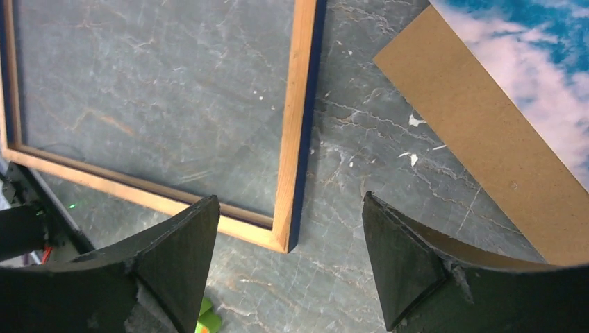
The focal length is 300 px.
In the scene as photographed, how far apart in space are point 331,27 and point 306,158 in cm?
9.5

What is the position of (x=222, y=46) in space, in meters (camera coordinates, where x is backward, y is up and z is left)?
(-0.251, 0.102, 0.059)

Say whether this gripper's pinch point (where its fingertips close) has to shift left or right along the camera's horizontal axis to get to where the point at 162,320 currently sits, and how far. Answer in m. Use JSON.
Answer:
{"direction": "left", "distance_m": 0.036}

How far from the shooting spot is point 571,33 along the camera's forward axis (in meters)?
0.154

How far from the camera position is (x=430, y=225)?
0.199 meters

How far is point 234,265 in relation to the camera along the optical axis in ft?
0.911

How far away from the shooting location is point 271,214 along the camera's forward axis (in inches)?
9.91

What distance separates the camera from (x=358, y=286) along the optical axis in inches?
8.95

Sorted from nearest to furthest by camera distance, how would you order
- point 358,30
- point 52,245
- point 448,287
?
point 448,287
point 358,30
point 52,245

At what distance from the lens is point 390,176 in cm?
20.6

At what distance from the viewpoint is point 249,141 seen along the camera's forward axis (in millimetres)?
252

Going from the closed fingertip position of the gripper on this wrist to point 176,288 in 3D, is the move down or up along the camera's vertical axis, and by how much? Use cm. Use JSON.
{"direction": "down", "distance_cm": 2.3}

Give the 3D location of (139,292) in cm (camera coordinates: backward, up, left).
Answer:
(-7.4, -3.1, 3.8)

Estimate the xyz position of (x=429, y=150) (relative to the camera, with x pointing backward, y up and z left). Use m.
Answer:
(-0.194, 0.011, -0.088)

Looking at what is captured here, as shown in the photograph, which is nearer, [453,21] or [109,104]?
[453,21]

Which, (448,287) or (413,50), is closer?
(448,287)

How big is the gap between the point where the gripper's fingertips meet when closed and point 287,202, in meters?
0.074

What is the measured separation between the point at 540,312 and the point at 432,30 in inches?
6.88

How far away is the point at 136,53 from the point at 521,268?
0.337 m

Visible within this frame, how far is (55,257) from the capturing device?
39.5 centimetres

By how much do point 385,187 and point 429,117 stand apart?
54 mm

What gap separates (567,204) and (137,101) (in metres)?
0.350

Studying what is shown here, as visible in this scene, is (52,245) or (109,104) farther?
(52,245)

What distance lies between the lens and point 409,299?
9.1cm

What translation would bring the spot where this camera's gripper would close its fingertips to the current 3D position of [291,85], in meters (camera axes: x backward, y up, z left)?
(-0.059, 0.074, 0.000)

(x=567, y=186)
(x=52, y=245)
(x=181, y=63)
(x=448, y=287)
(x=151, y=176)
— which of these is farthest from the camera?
(x=52, y=245)

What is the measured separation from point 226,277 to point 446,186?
0.679ft
